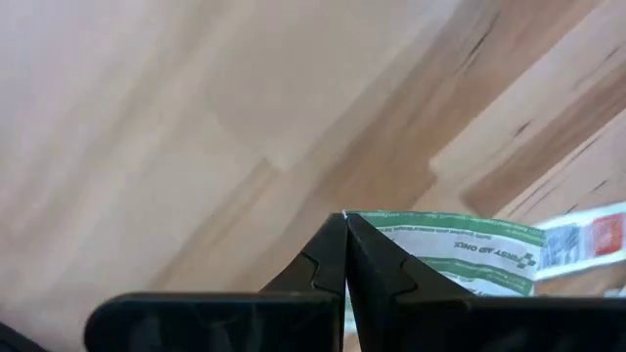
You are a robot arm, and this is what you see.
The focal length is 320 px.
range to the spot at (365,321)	0.079 metres
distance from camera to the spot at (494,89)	0.136 metres
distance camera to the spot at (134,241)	0.160 metres
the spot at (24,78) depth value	0.136 metres
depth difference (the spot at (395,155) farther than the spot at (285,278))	0.081 metres
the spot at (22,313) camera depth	0.174 metres
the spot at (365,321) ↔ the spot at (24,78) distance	0.169 metres
